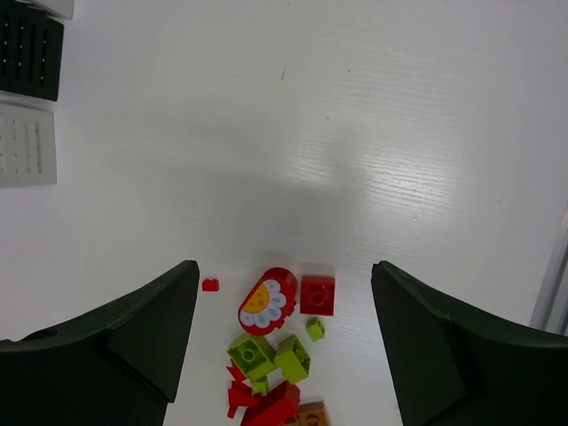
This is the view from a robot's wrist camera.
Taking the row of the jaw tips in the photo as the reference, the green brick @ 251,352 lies below it.
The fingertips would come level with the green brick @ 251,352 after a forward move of 0.046 metres.
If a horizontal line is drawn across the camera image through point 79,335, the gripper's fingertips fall above it.
